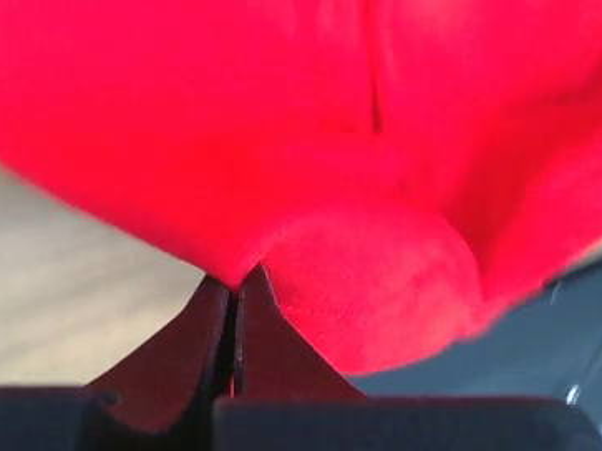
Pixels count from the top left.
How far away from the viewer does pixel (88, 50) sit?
That's 17.8 cm.
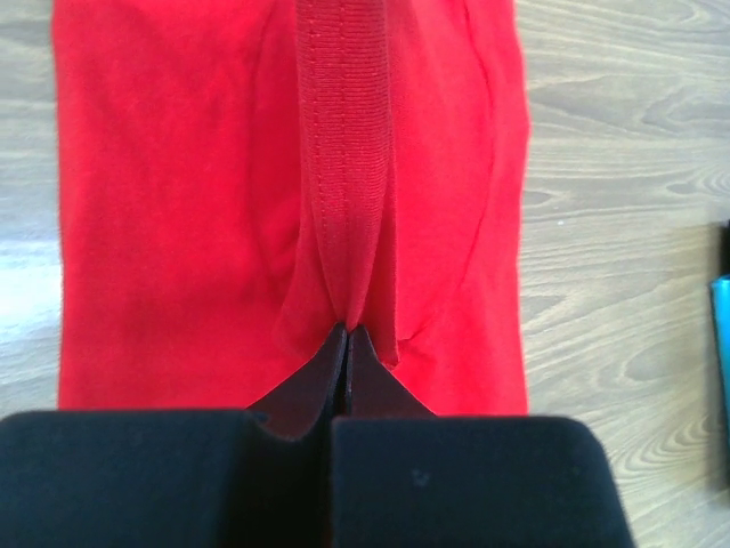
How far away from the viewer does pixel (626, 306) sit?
That's 34.8 cm.
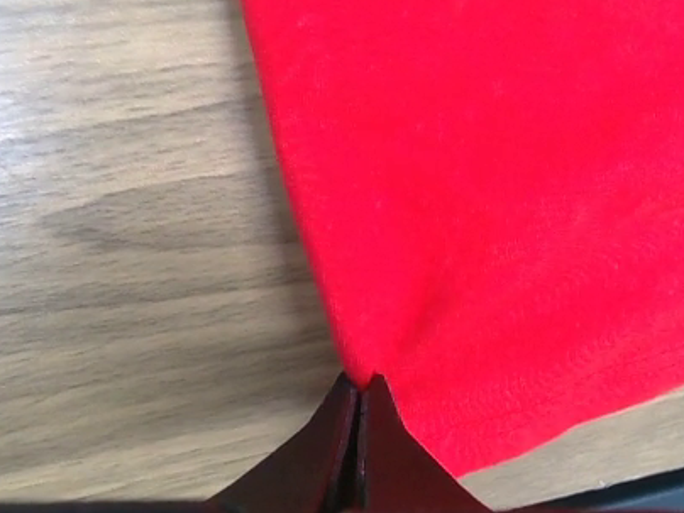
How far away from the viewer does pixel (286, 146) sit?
That's 12.5 cm.
